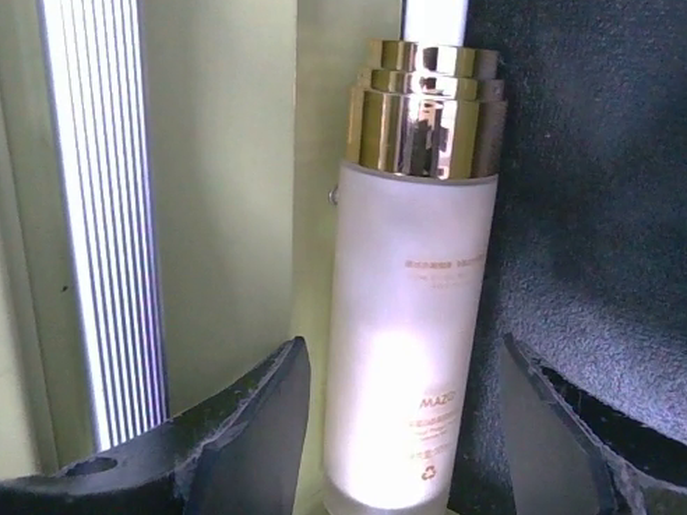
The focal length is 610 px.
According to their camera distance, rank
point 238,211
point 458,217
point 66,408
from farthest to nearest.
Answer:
point 458,217
point 238,211
point 66,408

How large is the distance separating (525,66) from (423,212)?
2.13 inches

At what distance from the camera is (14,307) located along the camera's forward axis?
0.281 feet

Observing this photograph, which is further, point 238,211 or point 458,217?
point 458,217

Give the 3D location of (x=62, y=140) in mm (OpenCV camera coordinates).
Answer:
(-37, -16, 86)

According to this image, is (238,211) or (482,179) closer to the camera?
(238,211)

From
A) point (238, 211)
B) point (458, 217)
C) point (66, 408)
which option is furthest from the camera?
point (458, 217)

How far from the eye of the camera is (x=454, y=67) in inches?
5.49

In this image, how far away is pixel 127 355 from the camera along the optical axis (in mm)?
102

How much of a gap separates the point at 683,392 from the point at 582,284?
0.040m

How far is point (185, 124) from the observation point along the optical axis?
0.350 feet

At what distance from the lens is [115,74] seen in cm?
8.9

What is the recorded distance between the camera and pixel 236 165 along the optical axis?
0.392ft

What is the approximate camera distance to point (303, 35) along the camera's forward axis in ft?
0.472

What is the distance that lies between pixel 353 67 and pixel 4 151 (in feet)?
0.329

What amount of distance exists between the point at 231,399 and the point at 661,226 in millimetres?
114

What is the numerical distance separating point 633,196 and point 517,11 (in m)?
0.058

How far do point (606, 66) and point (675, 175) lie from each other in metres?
0.033

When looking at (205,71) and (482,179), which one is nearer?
(205,71)

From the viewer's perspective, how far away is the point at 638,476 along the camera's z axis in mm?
63

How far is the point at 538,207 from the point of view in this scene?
168 mm

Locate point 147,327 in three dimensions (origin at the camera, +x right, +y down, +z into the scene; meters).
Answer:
(-0.032, 0.012, 0.104)

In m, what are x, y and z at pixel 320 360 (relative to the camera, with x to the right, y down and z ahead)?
(-0.006, 0.030, 0.177)
